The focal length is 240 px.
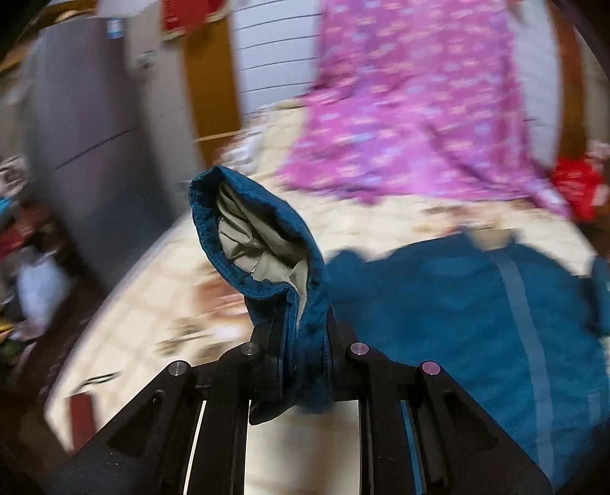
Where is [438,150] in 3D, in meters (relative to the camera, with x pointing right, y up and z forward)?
(0.560, 0.407, 0.789)

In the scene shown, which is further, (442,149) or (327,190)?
(442,149)

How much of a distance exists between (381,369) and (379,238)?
1.470 ft

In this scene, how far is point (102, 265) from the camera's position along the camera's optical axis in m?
0.78

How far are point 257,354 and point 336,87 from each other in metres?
0.96

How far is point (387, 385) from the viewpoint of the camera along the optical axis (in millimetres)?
58

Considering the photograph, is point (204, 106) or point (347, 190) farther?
point (204, 106)

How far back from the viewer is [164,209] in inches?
50.99

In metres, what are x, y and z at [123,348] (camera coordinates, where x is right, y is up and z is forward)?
(-0.310, -0.171, 0.292)

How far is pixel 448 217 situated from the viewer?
53.6 cm

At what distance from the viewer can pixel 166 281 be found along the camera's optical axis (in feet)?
1.37

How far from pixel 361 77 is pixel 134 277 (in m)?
1.03

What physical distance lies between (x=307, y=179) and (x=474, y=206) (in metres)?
0.54

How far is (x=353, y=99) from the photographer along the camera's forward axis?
0.74m

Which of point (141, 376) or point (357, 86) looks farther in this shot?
point (357, 86)

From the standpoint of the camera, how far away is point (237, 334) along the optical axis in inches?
12.73

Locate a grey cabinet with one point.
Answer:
(87, 144)

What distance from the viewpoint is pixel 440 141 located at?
767 millimetres
